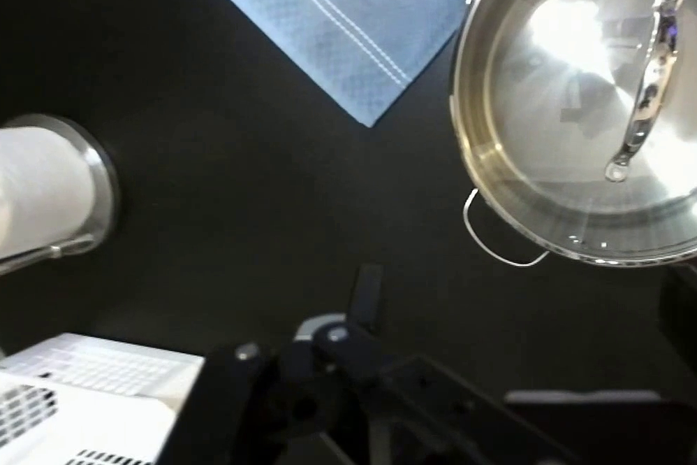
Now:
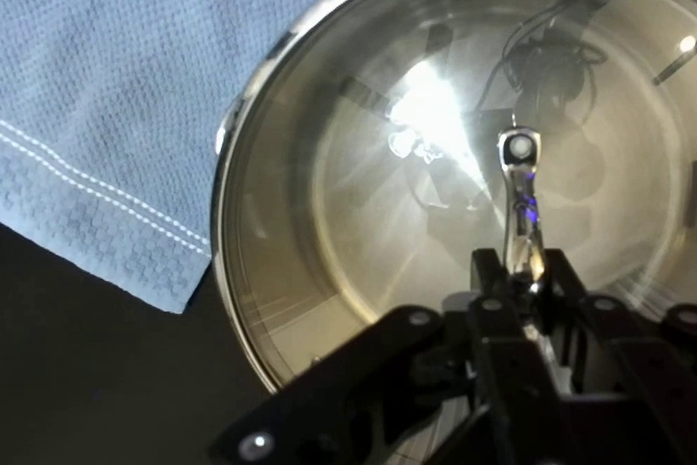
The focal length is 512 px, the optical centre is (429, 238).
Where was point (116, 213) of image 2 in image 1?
[349, 43]
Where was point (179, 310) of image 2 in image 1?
[370, 124]
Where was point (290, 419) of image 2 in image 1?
on the gripper
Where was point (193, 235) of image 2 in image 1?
[397, 69]
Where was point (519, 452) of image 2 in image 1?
on the gripper
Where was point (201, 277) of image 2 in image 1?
[392, 102]
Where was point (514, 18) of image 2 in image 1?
out of view
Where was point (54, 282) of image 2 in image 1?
[290, 88]
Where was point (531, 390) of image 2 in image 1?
on the gripper
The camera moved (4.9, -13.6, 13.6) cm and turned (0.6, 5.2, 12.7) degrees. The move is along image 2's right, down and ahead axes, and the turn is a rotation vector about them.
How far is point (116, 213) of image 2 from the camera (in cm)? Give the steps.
In image 1: (349, 43)
Lens distortion: small
Corrected for the turn = (349, 43) rotated by (-0.6, -5.2, -12.7) degrees = (260, 73)
Shift in x = 260 - 116 = 144 px
Pixels from centre = 260 - 429 = -169 px
Depth = (focal length * move right - pixels from centre * move ahead) / shift = (512 * 4.9 - (-169) * 13.6) / 144 = (2508.8 - (-2298.4)) / 144 = 4807.2 / 144 = 33.4 cm
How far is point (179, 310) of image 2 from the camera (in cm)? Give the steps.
In image 1: (370, 124)
Lens distortion: small
Corrected for the turn = (370, 124) rotated by (-0.6, -5.2, -12.7) degrees = (299, 149)
Shift in y = 149 - 310 = -161 px
Pixels from centre = 149 - 238 = -89 px
Depth = (focal length * move down - pixels from centre * move ahead) / shift = (512 * (-13.6) - (-89) * 13.6) / (-161) = (-6963.2 - (-1210.4)) / (-161) = -5752.8 / (-161) = 35.7 cm
